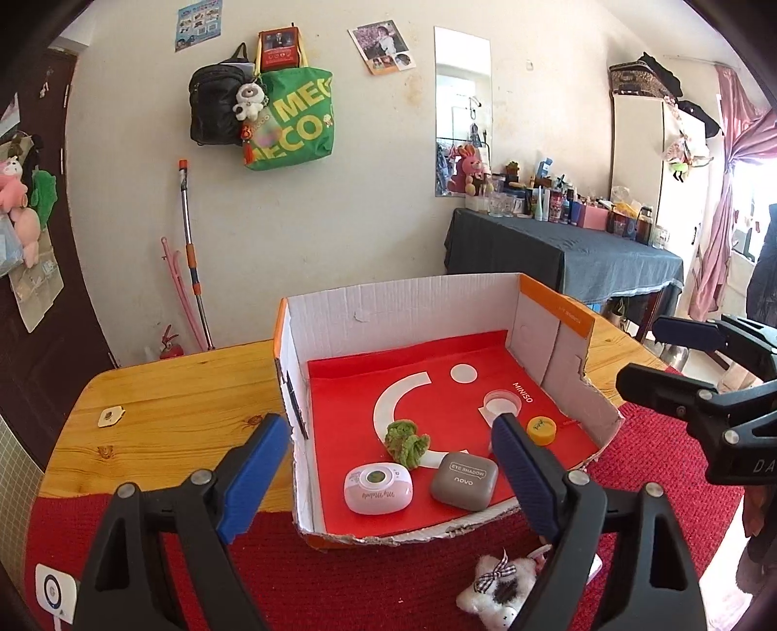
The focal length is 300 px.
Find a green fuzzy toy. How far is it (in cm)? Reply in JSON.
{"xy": [406, 442], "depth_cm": 23.2}
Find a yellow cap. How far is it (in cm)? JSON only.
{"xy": [542, 430], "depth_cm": 24.3}
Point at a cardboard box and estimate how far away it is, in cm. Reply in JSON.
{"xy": [403, 316], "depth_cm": 33.5}
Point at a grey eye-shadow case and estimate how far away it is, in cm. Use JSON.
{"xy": [465, 481], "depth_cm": 20.3}
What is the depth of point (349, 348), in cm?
33.5
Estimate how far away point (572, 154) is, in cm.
121.1
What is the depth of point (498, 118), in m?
1.06
